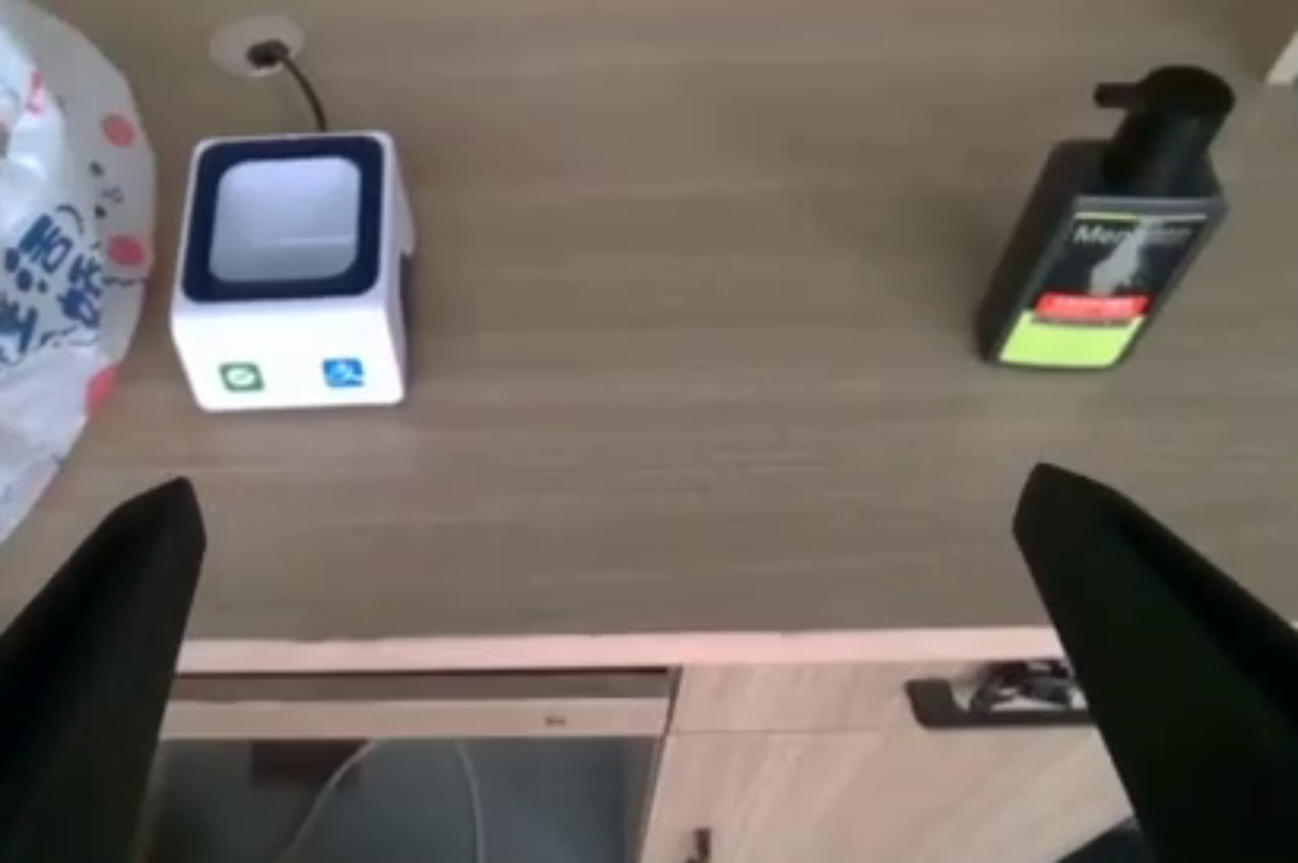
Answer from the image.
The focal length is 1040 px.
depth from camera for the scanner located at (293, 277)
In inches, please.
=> It's about 17.2 inches away.
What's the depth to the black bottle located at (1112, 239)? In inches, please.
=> Depth: 15.8 inches.
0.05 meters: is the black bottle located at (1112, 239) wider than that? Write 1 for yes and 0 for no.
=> 1
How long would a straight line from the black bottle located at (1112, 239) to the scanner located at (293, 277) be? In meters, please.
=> Somewhere around 0.329 meters.
